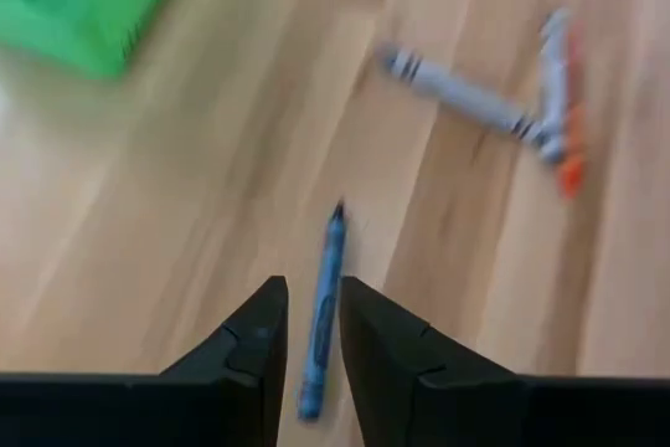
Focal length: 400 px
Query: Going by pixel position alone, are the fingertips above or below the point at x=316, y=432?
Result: In the picture, the fingertips are above the point at x=316, y=432.
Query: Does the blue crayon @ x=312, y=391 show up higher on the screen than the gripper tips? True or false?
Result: False.
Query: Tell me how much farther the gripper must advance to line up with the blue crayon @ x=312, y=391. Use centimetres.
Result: The blue crayon @ x=312, y=391 is 3 cm ahead.
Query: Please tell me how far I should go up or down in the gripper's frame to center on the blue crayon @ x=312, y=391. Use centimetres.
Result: Move the gripper 6 cm down.
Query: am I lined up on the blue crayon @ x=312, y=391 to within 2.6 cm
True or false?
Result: false
